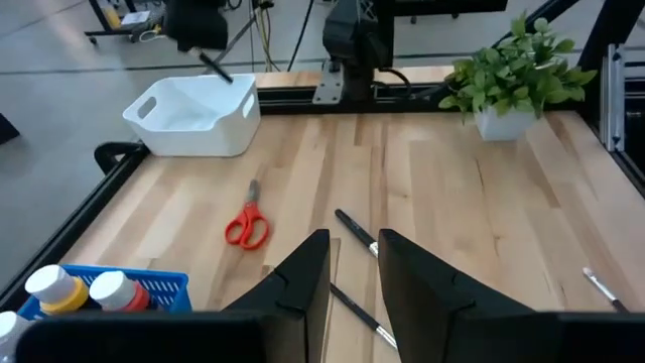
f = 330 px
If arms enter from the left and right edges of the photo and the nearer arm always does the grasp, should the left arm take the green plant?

no

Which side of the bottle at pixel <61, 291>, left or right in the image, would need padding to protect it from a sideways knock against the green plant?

right

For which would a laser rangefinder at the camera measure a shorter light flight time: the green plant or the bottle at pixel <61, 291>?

the bottle

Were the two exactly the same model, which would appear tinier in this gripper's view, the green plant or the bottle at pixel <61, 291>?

the green plant

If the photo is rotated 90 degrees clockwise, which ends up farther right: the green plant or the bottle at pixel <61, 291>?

the green plant

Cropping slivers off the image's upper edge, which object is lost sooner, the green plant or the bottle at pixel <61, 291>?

the green plant

